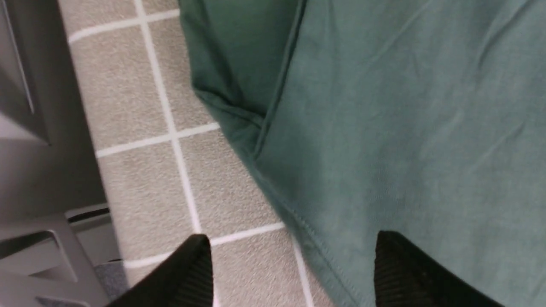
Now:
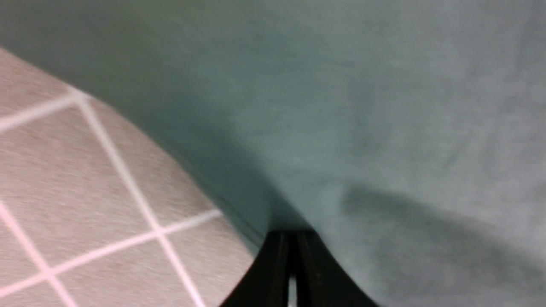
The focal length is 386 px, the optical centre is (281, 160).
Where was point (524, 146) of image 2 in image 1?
out of view
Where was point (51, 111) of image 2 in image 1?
[268, 229]
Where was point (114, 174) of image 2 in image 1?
[297, 276]
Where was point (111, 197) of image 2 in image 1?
[291, 293]
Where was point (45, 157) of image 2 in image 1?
[255, 260]
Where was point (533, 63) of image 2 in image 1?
out of view
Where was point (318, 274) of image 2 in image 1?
on the gripper
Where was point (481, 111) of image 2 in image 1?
out of view
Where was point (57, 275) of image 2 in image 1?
out of view
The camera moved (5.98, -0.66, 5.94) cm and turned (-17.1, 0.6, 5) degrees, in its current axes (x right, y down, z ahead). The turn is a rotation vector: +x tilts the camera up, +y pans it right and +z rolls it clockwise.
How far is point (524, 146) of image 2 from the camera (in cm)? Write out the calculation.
Same point in image 1: out of view, so can't triangulate
Estimated depth: about 12.3 cm
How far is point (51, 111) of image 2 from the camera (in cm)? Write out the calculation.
Same point in image 1: (268, 229)
Lens distortion: small
Corrected for the turn = (268, 229) rotated by (17.1, -0.6, -5) degrees = (265, 114)
Parallax in x = 265 - 51 = 214 px
Pixels from centre = 265 - 281 = -16 px
Depth = (focal length * move right - pixels from centre * move ahead) / parallax = (386 * 5.98 - (-16) * 5.94) / 214 = (2308.28 - (-95.04)) / 214 = 2403.32 / 214 = 11.2 cm
